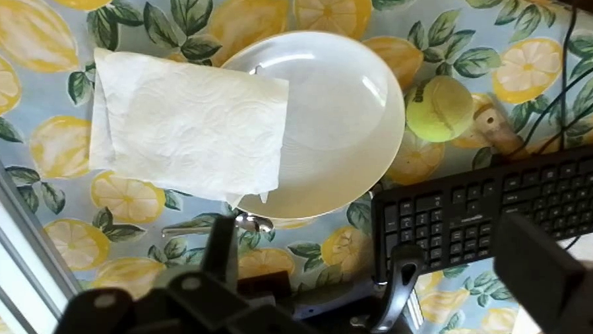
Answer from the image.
Prompt: What is the true 3D distance from the long black keyboard @ (553, 186) to the white paper towel @ (190, 125)? In centimeters, please. Number only.
Response: 44.1

Prompt: Please report the distance between the lens and the point at (258, 321). In centimeters, please. Number only.
Response: 9.3

Prompt: What's the distance to the tennis ball @ (440, 110) from the camera position? In centimeters, please. Number only.
Response: 47.4

Prompt: What is the distance between the tennis ball @ (440, 110) and the point at (33, 43), measured point to point? In centimeters, please. Number only.
Response: 38.3

Prompt: Give me the depth of the long black keyboard @ (553, 186). In centimeters, please. Number only.
Response: 60.2

Prompt: Can you tell me whether the white paper towel @ (190, 125) or the point at (517, 202) is closer to the camera?
Response: white paper towel @ (190, 125)

